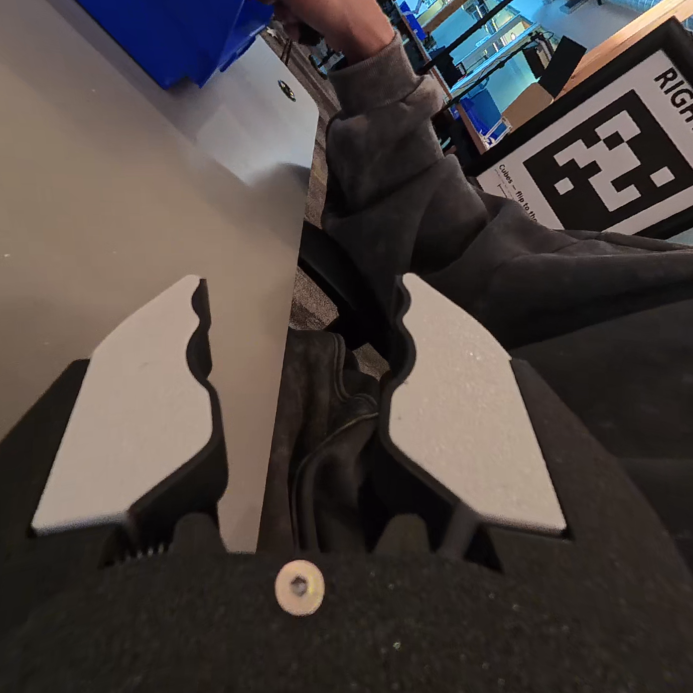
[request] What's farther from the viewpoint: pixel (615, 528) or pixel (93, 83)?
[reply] pixel (93, 83)
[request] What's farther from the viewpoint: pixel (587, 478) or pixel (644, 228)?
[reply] pixel (644, 228)
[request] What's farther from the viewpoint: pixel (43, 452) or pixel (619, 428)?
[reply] pixel (619, 428)
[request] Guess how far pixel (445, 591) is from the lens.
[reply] 5.4 cm
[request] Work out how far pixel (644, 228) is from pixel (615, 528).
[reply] 65.9 cm
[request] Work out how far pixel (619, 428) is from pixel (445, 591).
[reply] 29.6 cm
